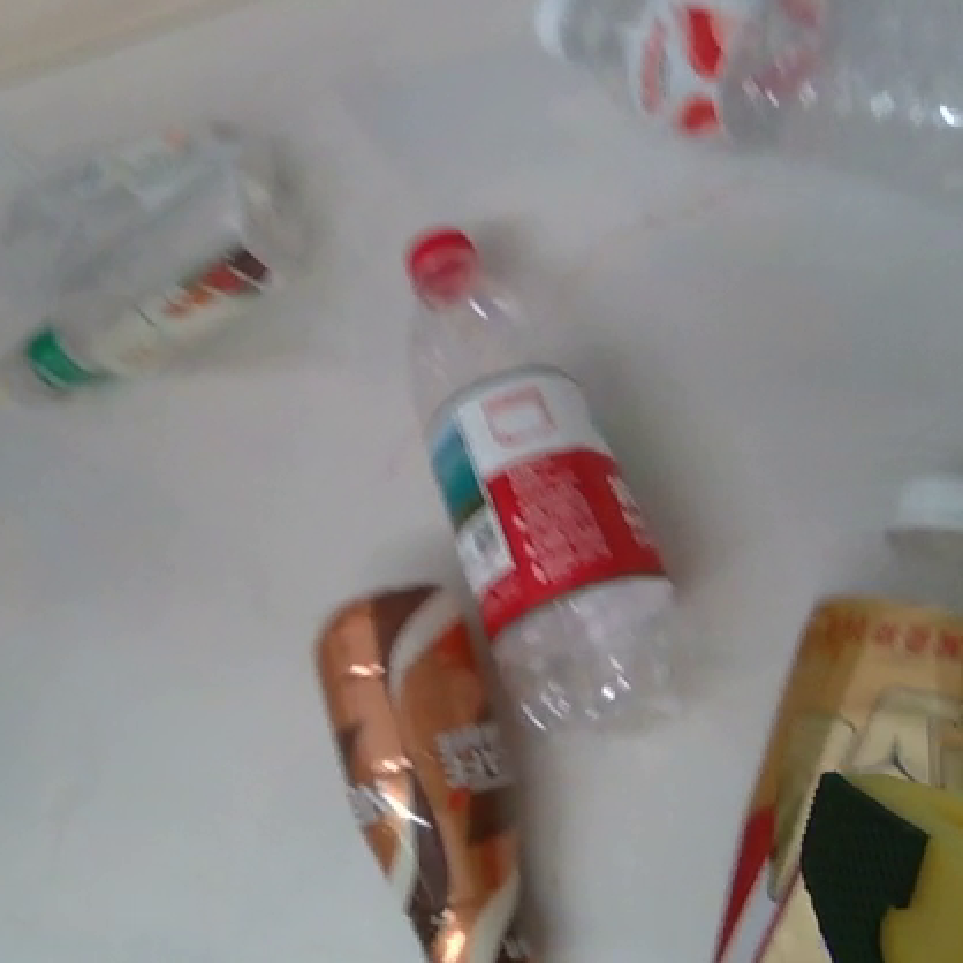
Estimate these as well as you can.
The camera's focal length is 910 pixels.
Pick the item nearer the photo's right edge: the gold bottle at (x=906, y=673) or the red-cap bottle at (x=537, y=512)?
The gold bottle
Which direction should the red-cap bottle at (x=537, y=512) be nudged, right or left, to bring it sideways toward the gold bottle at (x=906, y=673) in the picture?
Right
